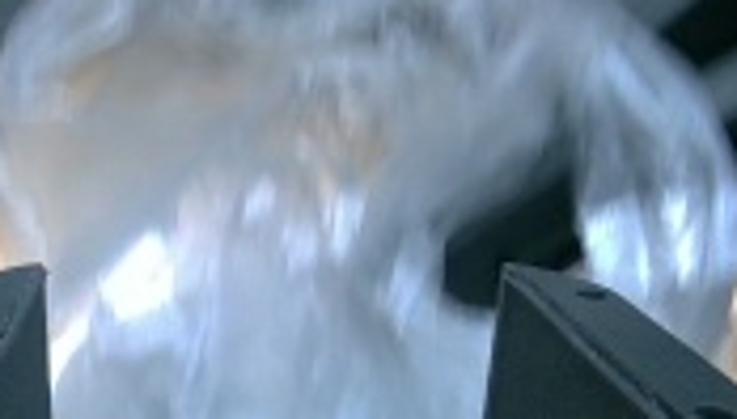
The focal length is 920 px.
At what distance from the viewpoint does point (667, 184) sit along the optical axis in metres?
0.15

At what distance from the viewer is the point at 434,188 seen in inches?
6.32

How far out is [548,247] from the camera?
0.16 meters

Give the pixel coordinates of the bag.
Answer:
[315, 243]

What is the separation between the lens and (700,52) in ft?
0.60

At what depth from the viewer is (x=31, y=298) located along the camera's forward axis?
0.312 ft

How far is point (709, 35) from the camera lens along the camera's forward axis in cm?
18.2
